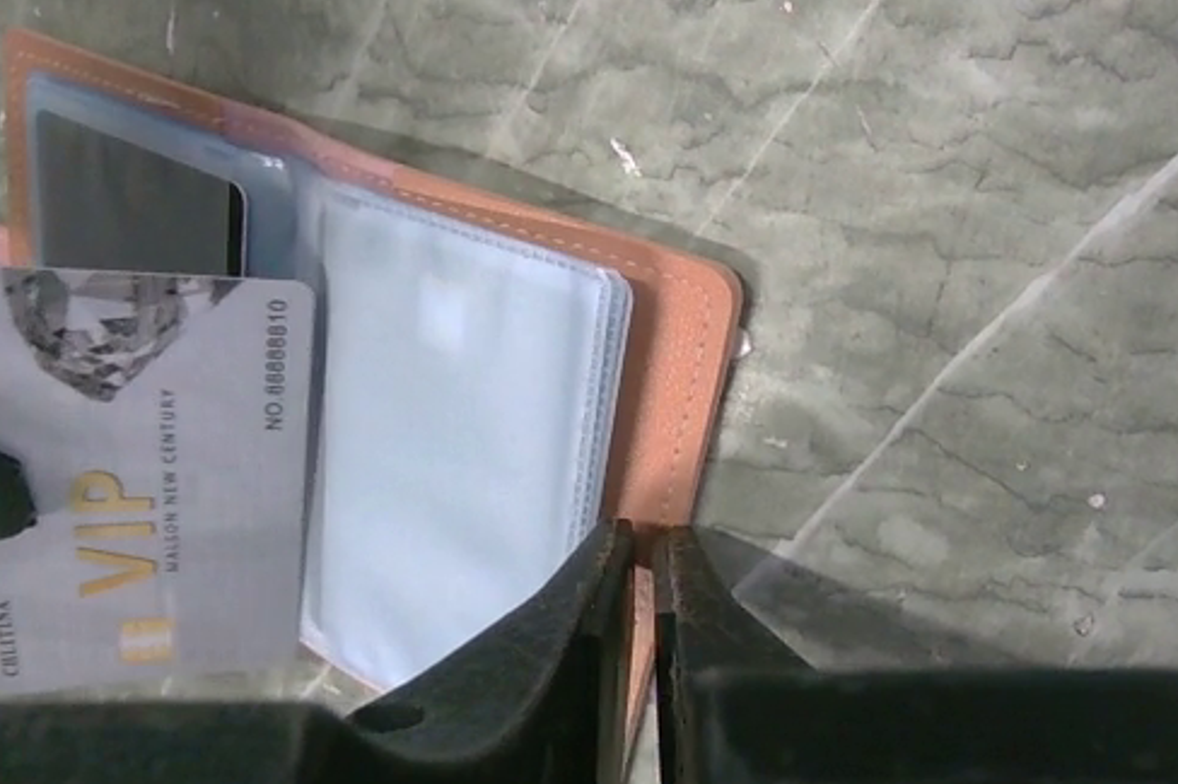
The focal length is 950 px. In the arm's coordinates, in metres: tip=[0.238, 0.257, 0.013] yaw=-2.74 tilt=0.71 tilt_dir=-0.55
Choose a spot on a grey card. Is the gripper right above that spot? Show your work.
Grey card: at (146, 396)
Spot straight below the gripper: (675, 524)
Error right in the image ≈ -0.080 m
Error up in the image ≈ 0.019 m
Image right, in the arm's axes = (cos(yaw), sin(yaw)) = (cos(-2.74), sin(-2.74)) = (-0.920, -0.391)
Image up, in the arm's axes = (-sin(yaw), cos(yaw)) = (0.391, -0.920)
Move = error right · image right + error up · image up = -0.080 · (-0.920, -0.391) + 0.019 · (0.391, -0.920) = (0.081, 0.014) m
Goal = tip + move = (0.238, 0.257) + (0.081, 0.014) = (0.319, 0.271) m
Distance to move = √(0.081² + 0.014²) = 0.082 m
Lined up (within 0.02 m)? 0.082 ≥ 0.02, so no
